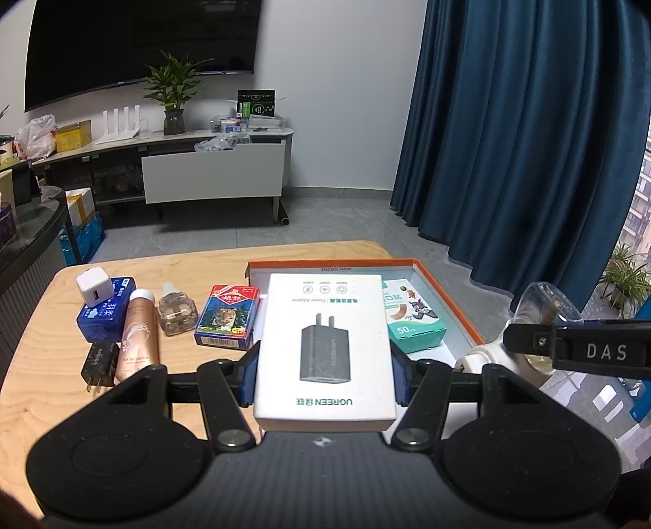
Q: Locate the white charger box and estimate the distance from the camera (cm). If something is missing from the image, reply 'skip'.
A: (x=325, y=346), 10.8 centimeters
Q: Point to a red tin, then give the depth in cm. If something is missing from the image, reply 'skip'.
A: skip
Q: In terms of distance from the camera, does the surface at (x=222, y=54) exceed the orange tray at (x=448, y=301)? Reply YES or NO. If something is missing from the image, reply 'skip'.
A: YES
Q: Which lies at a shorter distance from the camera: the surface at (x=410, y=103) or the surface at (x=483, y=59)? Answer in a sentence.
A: The closer one is the surface at (x=483, y=59).
